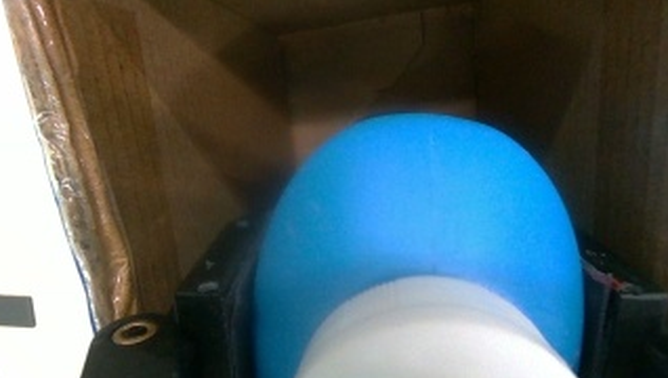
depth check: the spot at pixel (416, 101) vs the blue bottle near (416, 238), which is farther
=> The spot at pixel (416, 101).
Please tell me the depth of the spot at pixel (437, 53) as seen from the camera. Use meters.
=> 0.23 m.
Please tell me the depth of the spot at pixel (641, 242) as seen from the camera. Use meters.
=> 0.07 m.
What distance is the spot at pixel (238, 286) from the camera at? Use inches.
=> 3 in.
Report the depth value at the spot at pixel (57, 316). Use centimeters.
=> 31 cm.
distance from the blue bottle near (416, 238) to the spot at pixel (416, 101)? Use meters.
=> 0.18 m.
